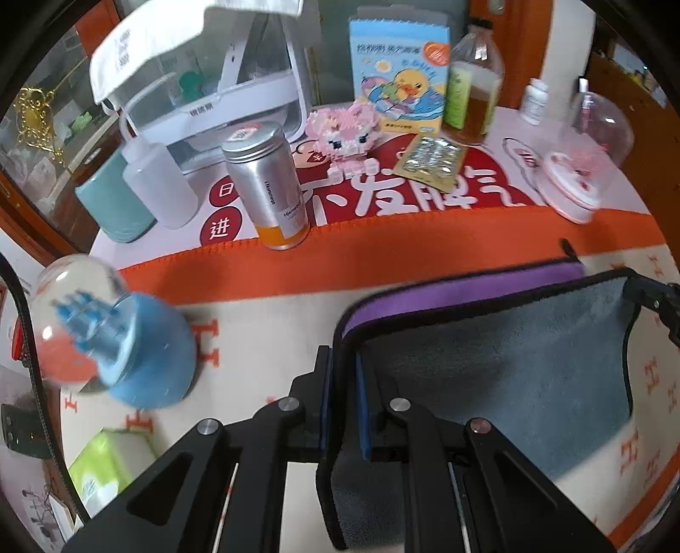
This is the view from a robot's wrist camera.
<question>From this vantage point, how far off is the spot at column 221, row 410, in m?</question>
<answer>The camera is 0.186 m from the spot at column 221, row 410.</answer>
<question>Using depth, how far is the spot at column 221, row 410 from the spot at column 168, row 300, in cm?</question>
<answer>Estimated: 13.2 cm.</answer>
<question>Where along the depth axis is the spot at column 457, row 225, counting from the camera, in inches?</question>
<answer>That's 9.6 in.</answer>
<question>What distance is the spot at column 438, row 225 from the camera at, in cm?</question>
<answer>Estimated at 24.4 cm.</answer>
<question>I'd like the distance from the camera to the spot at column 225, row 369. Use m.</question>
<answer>Around 0.201 m.</answer>
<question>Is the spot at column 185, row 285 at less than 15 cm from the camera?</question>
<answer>No</answer>
